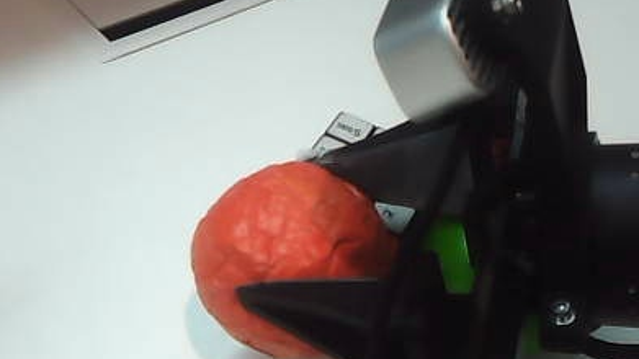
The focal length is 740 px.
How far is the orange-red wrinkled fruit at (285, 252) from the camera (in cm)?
26.8
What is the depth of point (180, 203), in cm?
37.7
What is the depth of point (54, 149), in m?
0.388
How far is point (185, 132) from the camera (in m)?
0.408
